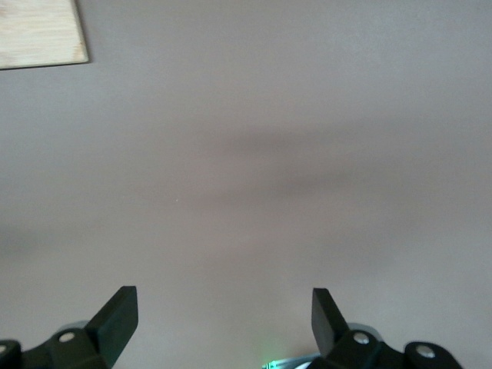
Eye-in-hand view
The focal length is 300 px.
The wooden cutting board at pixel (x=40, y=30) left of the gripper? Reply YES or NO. YES
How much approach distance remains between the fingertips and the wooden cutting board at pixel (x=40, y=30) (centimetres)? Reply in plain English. The along-axis distance from the fingertips to the wooden cutting board at pixel (x=40, y=30) works out to 25.5 centimetres.
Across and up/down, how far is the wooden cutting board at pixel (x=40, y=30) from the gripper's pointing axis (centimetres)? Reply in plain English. In the gripper's frame, pointing the fingers straight at the wooden cutting board at pixel (x=40, y=30) calls for a shift of 26.0 centimetres to the left and 23.6 centimetres up.
